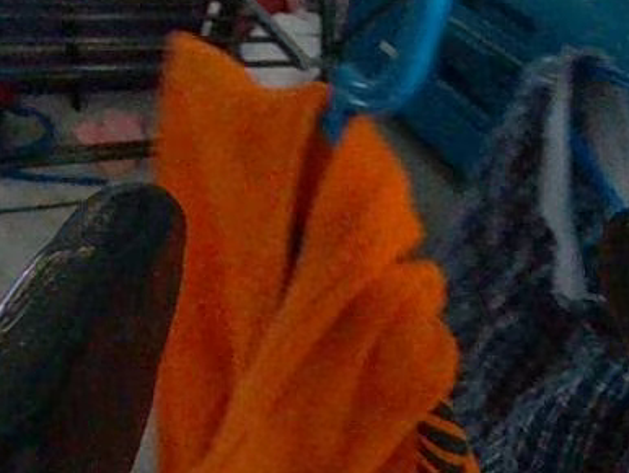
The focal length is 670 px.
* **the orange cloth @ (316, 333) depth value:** 6.2 inches
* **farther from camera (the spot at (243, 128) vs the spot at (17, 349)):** the spot at (243, 128)
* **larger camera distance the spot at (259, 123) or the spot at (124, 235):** the spot at (259, 123)
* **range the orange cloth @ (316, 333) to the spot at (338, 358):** 0.3 inches
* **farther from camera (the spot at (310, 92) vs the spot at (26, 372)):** the spot at (310, 92)
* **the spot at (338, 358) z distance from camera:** 6.3 inches
